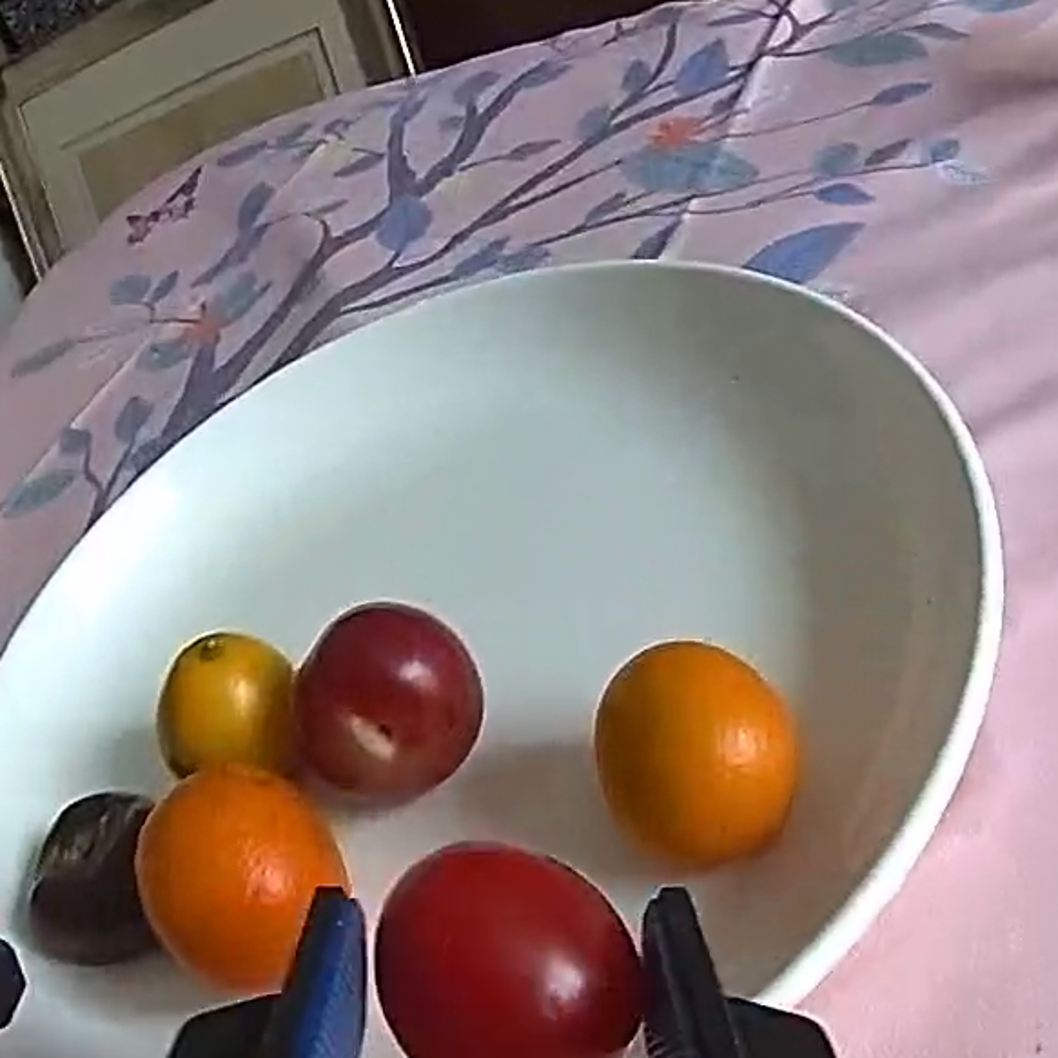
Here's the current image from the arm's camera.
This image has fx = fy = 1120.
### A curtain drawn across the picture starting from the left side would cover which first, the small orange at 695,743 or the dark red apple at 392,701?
The dark red apple.

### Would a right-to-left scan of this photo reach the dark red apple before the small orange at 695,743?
No.

